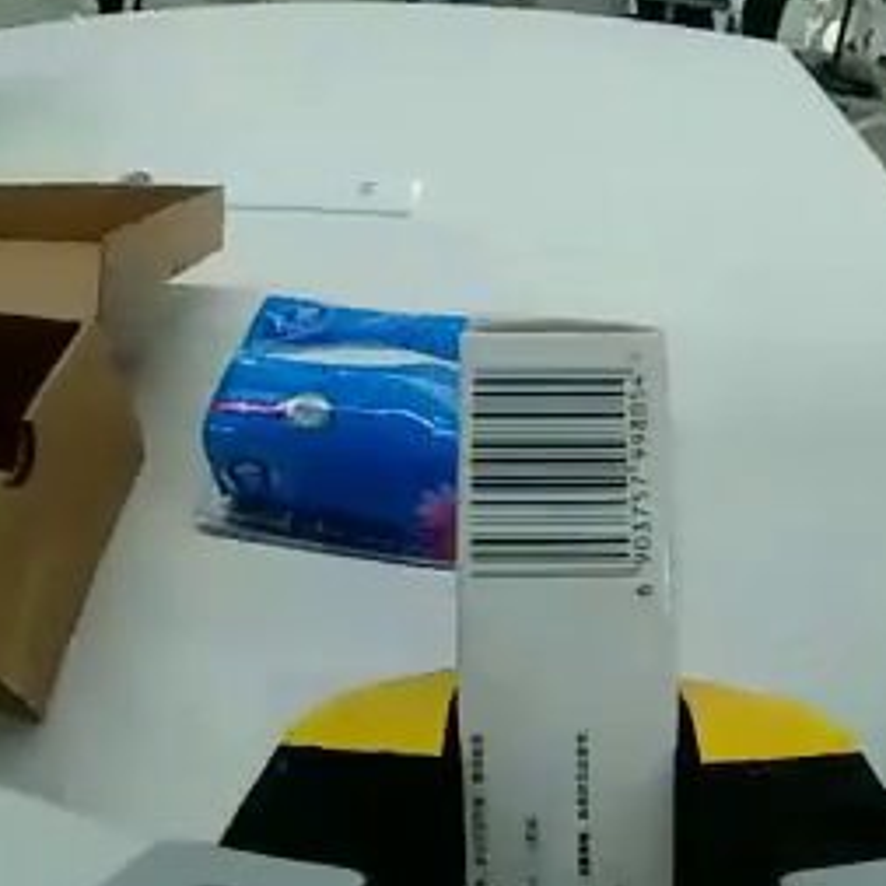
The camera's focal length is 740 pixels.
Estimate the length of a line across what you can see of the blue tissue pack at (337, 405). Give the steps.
Actual span ≈ 11.1 cm
Opposite edges: (322, 549), (348, 309)
Span in the image = √((348 - 322)² + (549 - 309)²) = 241 px
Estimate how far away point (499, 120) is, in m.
0.668
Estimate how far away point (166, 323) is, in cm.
41.1
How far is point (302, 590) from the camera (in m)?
0.291
